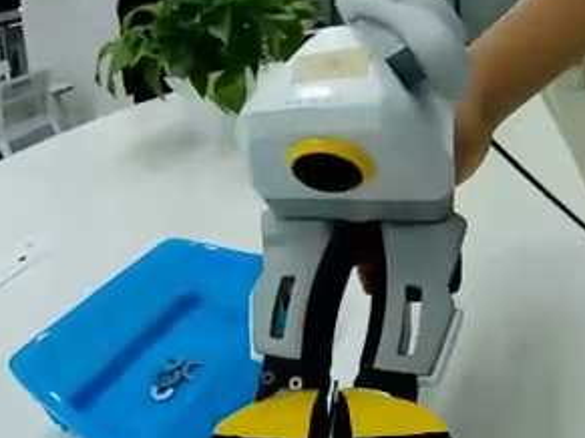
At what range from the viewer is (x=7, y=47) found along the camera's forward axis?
435.2 centimetres

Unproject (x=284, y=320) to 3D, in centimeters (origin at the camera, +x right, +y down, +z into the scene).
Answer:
(-0.4, 4.1, 16.9)

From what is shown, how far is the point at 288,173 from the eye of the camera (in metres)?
0.140

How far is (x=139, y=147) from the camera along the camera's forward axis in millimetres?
790

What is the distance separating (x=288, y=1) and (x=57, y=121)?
2515 millimetres

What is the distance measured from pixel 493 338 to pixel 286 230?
17.6cm

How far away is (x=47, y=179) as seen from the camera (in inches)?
26.81

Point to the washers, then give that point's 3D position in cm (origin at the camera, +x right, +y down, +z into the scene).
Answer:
(173, 372), at (-7.9, 10.1, 25.9)

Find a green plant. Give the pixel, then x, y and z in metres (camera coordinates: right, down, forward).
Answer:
(220, 27), at (-0.111, -0.281, 0.576)

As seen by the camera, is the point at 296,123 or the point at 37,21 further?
the point at 37,21

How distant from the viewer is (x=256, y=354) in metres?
0.166

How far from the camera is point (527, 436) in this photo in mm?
184

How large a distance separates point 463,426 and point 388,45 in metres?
0.198

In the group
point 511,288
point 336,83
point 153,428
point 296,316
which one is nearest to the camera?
point 336,83

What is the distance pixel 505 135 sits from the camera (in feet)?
2.137

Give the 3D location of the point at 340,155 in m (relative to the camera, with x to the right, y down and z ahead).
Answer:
(0.014, -0.019, 0.124)

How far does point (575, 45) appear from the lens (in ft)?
0.616

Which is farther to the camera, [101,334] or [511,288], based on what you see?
[511,288]

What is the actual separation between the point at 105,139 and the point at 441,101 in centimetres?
91.2
